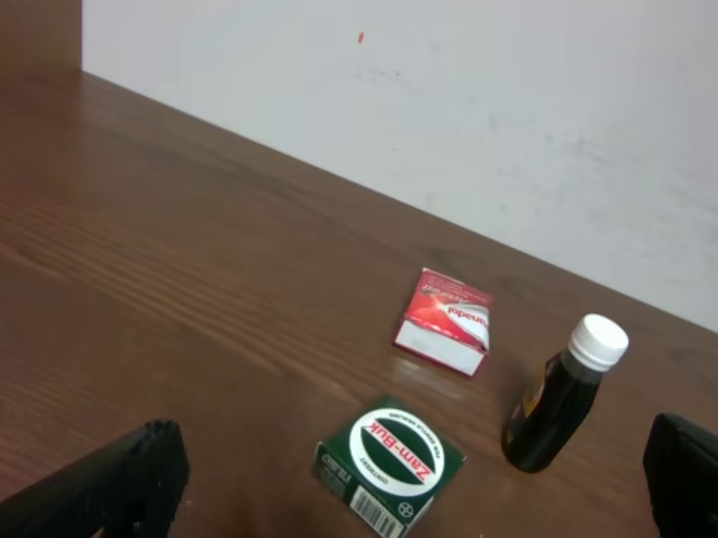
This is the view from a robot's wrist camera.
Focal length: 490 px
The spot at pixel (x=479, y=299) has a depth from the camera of 405 millimetres.
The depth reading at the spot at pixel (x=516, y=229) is 579 millimetres.
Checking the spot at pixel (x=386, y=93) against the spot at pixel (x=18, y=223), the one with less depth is the spot at pixel (x=18, y=223).
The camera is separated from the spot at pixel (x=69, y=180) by 451 millimetres.
